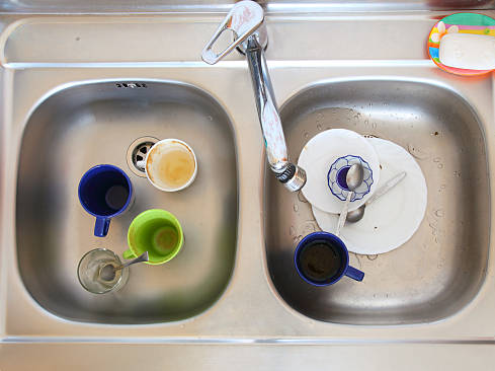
dist the metal spoon @ x=351, y=186 to the blue ceramic mug @ x=104, y=195?
A) 25.9 cm B) 38.7 cm
B)
i need the depth for the soap dish @ x=466, y=27
A) 40.6 cm B) 68.0 cm C) 191.1 cm D) 114.0 cm
B)
Depth estimate for the metal spoon @ x=351, y=186, please.
A) 72.5 cm B) 25.7 cm C) 121.9 cm D) 43.1 cm
A)
From the camera's point of view, is the white plate @ x=387, y=208 more than 100 cm away?
A) No B) Yes
A)
Range to the blue ceramic mug @ x=104, y=195?
A) 71.1 cm B) 199.5 cm C) 119.1 cm
A)
